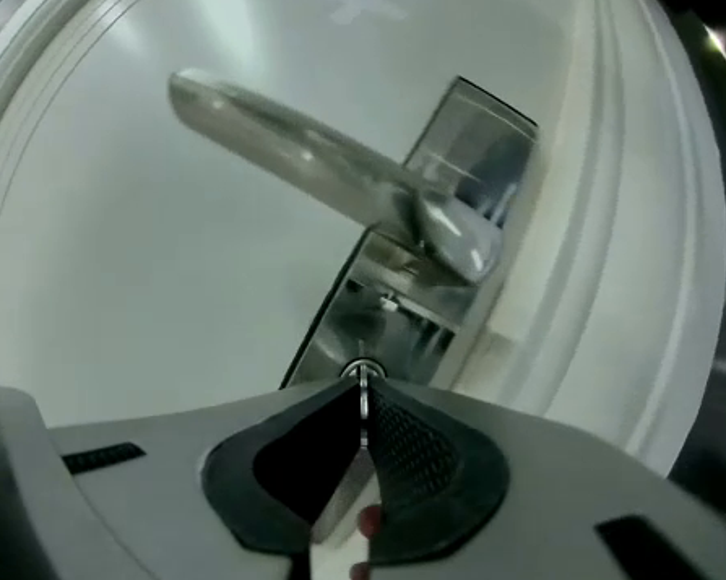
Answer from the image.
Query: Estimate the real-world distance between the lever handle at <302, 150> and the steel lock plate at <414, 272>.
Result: 7.9 cm
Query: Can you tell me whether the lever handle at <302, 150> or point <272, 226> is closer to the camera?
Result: the lever handle at <302, 150>
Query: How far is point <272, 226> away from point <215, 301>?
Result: 5.5 cm
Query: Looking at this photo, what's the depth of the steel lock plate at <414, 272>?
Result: 12.1 cm
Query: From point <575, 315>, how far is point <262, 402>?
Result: 14.9 cm
